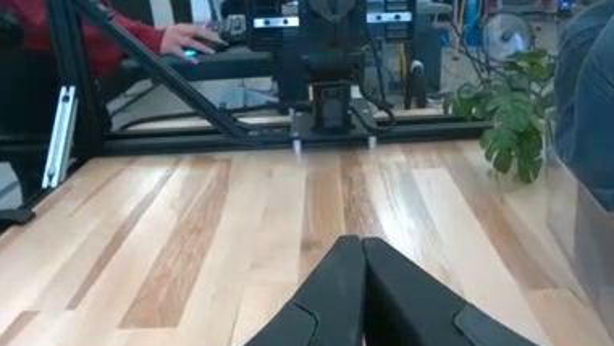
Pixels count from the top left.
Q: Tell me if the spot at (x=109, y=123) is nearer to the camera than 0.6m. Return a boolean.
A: false
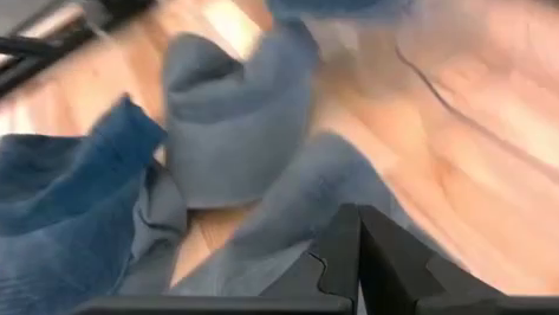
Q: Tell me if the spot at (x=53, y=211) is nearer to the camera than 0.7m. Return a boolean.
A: true
